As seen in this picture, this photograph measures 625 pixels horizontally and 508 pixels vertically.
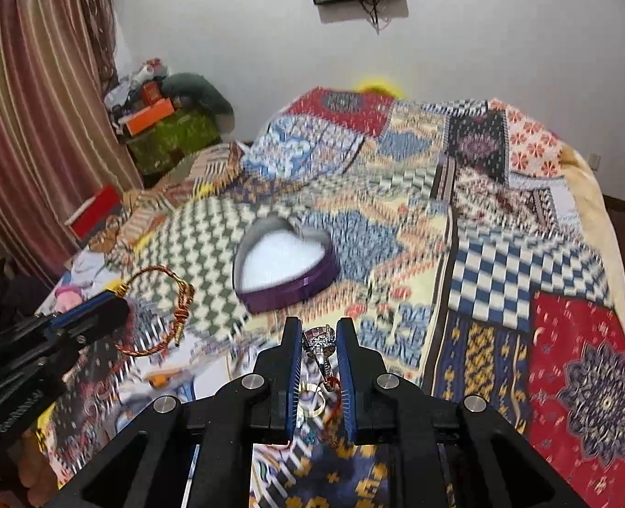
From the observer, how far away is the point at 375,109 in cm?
61.6

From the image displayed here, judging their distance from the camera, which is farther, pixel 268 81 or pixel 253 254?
pixel 268 81

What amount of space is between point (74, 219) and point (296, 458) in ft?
4.181

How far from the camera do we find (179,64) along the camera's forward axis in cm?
138.8

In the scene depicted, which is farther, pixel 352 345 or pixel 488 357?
pixel 488 357

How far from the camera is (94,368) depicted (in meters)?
0.226

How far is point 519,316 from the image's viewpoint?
19.2cm

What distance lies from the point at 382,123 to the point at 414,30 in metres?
0.804

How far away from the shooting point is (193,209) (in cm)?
38.6

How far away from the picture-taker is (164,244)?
343 mm

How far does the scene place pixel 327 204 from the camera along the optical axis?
337 millimetres

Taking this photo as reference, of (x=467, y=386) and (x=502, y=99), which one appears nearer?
(x=467, y=386)

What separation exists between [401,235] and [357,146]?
33.4 cm

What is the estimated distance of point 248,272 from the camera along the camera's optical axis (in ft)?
0.889

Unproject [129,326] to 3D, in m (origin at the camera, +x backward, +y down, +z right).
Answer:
(-0.256, 0.077, -0.198)

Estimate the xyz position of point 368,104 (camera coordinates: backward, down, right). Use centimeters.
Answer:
(-62.9, -37.1, 13.7)

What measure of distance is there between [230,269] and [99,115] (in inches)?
70.99
